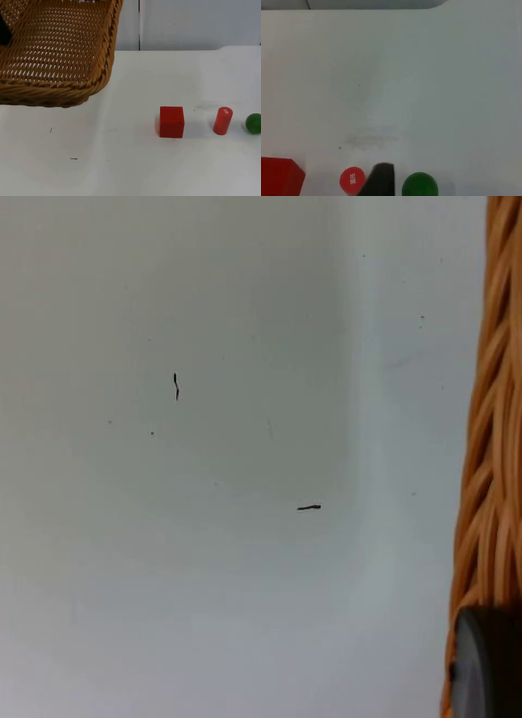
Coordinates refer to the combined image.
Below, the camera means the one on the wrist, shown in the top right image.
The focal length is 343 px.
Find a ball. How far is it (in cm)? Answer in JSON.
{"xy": [420, 191], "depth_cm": 39.4}
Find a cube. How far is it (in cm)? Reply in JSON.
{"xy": [272, 182], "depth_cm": 40.4}
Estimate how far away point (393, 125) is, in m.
0.490
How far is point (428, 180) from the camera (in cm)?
40.1
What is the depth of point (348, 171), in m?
0.392
